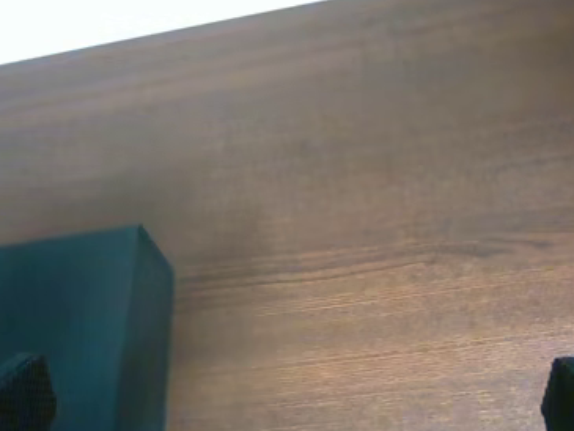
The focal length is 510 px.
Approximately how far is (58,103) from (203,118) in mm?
211

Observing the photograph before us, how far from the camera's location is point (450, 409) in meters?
0.36

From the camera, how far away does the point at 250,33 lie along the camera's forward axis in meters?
0.67

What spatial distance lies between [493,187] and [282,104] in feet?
0.81

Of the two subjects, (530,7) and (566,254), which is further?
(530,7)

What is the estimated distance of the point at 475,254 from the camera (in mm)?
430

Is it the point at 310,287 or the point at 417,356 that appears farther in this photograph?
the point at 310,287

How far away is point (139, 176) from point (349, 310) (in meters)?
0.28

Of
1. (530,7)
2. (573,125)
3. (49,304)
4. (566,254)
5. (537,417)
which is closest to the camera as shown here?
(537,417)

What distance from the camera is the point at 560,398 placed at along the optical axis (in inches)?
3.55

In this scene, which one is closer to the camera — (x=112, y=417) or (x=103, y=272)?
(x=112, y=417)

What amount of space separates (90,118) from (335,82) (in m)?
0.30

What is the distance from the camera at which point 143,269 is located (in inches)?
15.67

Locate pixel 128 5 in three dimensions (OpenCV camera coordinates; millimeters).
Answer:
(-212, -281, 673)

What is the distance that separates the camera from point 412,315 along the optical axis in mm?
409

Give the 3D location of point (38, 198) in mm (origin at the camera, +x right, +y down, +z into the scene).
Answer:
(-271, -18, 560)

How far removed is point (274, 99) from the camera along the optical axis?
1.916 ft

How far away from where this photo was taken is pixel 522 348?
1.245ft

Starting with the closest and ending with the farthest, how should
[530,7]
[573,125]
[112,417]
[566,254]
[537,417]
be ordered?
[112,417]
[537,417]
[566,254]
[573,125]
[530,7]

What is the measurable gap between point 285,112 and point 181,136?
0.12m

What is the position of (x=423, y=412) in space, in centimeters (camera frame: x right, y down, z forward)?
(9.8, 14.1, 36.8)

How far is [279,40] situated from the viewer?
648 millimetres

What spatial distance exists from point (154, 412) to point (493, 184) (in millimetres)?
345
